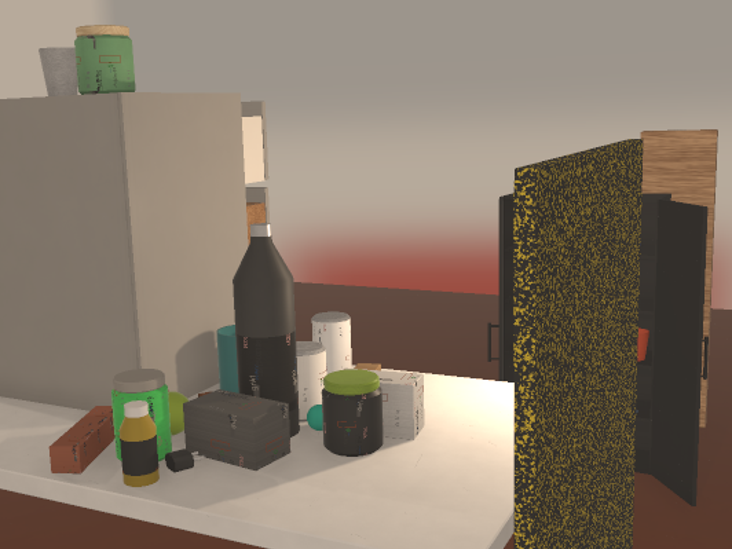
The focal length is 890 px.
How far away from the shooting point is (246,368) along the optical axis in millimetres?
1273

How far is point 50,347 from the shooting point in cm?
145.0

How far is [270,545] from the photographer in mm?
1027

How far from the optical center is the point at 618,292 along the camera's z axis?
1.253 metres

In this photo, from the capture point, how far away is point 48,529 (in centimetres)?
268.0

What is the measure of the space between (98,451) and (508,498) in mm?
571

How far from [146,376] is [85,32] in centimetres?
54.6

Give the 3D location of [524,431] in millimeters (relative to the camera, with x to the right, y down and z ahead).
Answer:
(152, 150, 860)

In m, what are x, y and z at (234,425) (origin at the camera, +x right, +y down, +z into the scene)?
(-0.176, 0.203, 1.187)

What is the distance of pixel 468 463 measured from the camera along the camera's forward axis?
119.5cm

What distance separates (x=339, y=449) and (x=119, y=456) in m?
0.302

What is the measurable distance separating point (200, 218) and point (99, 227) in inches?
7.48

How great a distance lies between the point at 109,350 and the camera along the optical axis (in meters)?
1.395

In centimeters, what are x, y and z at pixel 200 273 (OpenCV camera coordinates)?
(-28.2, -0.2, 150.3)

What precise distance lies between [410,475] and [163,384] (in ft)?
1.173

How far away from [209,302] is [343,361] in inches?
9.95

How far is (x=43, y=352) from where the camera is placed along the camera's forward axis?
1.459m

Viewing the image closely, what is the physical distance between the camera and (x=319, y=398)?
1.368m
